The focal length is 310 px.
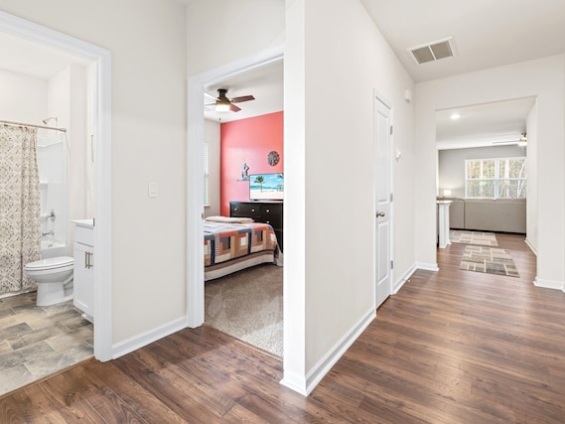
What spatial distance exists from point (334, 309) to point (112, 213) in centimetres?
161

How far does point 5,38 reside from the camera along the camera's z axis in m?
2.92

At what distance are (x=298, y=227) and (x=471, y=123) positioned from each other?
255 inches

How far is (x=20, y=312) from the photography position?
2.75 metres

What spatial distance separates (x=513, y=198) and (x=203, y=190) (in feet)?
31.6

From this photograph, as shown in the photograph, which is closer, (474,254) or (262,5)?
(262,5)

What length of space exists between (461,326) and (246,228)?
2740 millimetres

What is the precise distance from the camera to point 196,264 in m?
2.49

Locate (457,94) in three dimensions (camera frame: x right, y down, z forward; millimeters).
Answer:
(2344, -1576, 4223)

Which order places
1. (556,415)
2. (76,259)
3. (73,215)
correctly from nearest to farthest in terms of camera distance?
(556,415)
(76,259)
(73,215)

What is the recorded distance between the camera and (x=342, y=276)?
2.20 meters

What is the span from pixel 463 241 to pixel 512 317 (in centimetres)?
471

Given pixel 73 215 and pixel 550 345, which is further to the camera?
pixel 73 215

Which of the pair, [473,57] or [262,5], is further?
[473,57]

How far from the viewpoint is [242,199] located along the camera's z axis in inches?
264

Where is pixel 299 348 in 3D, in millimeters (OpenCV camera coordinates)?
(93, 769, 1735)

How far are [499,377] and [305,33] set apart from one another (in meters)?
2.33

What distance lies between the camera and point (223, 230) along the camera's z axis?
4068 millimetres

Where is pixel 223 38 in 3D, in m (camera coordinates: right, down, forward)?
(-0.43, -1.28, 2.24)

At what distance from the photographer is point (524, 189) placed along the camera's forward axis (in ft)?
29.9

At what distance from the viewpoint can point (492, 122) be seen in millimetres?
6555

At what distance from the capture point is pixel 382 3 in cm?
253

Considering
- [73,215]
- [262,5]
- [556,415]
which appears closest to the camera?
[556,415]
